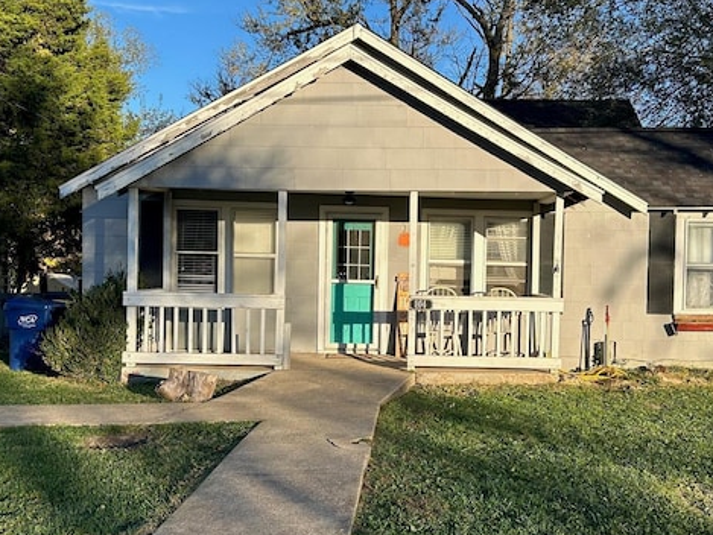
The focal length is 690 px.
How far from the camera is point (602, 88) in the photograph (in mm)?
17161

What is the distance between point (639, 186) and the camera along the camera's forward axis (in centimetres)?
1054

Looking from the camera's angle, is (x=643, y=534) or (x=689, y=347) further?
(x=689, y=347)

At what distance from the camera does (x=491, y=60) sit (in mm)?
23066

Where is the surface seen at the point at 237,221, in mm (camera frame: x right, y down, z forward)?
(-1825, -715, 10901)

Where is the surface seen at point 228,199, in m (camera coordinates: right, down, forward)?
(-1.93, -1.03, 10.73)

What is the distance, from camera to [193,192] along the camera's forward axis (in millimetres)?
10531

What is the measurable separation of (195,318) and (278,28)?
1510 centimetres

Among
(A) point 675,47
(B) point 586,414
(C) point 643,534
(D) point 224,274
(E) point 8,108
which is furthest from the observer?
(A) point 675,47

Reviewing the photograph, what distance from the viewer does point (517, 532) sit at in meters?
4.08

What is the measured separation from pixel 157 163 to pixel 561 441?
584cm

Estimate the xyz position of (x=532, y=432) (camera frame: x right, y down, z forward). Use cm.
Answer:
(171, 160, 658)

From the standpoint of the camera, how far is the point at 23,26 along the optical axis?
14001 millimetres

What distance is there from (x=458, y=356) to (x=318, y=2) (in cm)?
1691

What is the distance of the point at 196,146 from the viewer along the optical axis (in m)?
9.07

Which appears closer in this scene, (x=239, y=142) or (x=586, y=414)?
(x=586, y=414)

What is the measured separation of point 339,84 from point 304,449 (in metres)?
5.38

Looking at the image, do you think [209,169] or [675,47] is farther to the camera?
[675,47]

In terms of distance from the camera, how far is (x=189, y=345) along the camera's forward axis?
920cm

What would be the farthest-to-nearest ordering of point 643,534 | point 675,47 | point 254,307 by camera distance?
1. point 675,47
2. point 254,307
3. point 643,534

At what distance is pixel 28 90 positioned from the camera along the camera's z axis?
13236 mm

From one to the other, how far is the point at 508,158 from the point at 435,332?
270 centimetres

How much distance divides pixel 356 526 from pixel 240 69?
21956 millimetres
